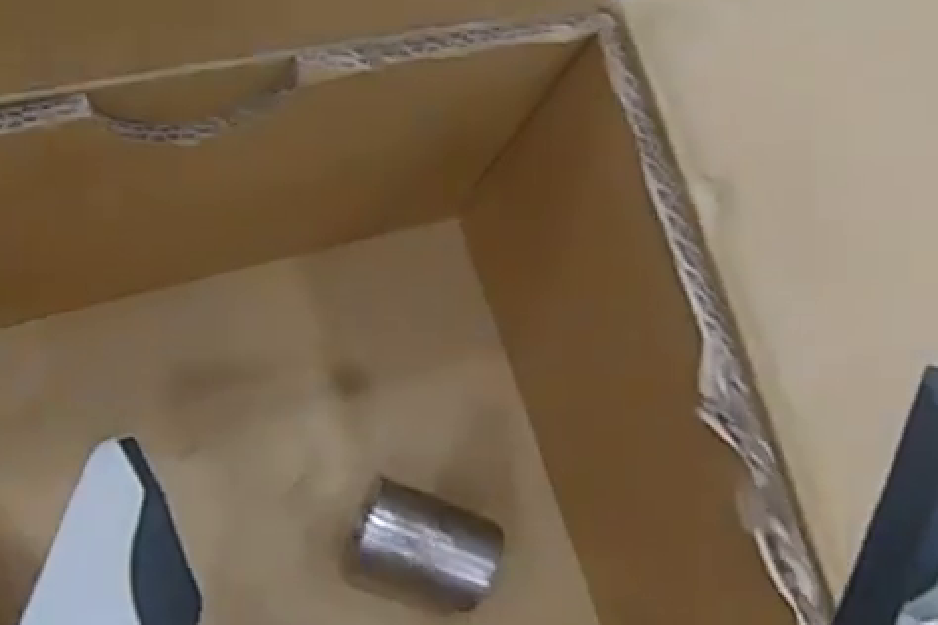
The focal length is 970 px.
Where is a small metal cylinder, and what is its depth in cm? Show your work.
Pixel: (426, 546)
Opposite edges: (354, 525), (499, 578)
Size in the image = sqrt((499 - 354)^2 + (578 - 525)^2) = 154 px
Real size ≈ 5.7 cm
Distance = focal length * real size / size in the image = 970 * 5.7 / 154 = 35.9 cm
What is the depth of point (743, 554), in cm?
28.0
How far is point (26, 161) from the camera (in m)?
0.232
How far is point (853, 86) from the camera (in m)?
0.270
